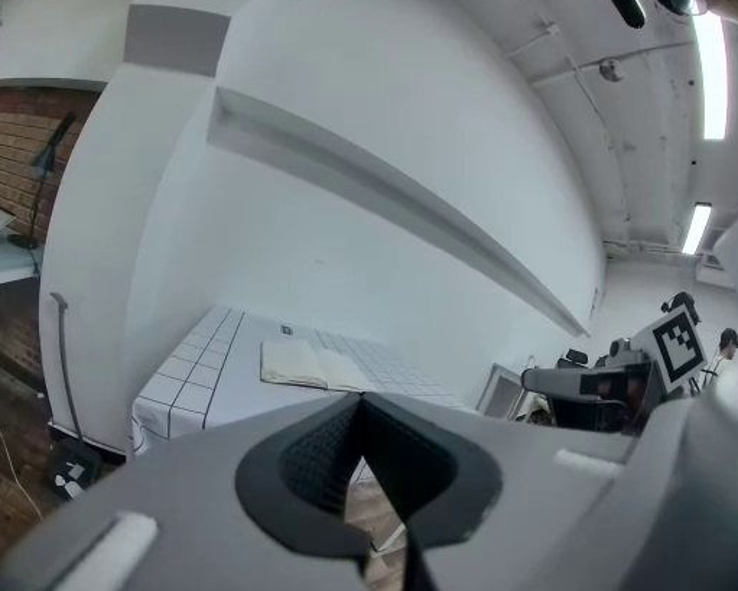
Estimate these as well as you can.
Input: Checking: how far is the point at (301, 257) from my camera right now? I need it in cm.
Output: 84.9
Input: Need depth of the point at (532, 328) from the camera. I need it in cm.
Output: 187.9
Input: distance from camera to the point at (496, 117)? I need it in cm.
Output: 101.9
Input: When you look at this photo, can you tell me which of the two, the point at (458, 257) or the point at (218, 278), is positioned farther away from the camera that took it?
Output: point at (458, 257)
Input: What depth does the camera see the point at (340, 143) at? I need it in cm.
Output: 72.0
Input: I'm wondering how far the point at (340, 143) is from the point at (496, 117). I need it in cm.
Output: 109.2
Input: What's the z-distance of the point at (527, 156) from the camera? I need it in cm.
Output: 122.4
